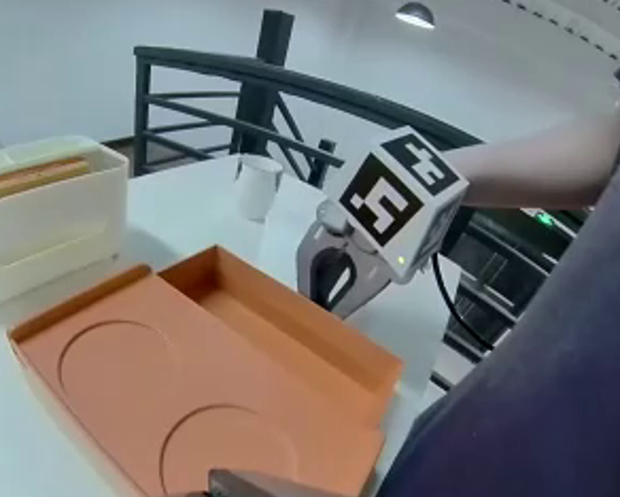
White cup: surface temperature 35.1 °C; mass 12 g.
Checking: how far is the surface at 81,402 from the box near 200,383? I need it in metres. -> 0.079
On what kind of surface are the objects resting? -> A white tabletop
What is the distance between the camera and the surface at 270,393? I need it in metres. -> 0.204
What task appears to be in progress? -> A person appears to be using a hand-held gripper to handle items at a table.
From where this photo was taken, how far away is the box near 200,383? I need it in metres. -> 0.188
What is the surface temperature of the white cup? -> 35.1 °C
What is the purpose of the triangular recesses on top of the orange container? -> The recesses on top of the orange container are circular, not triangular.
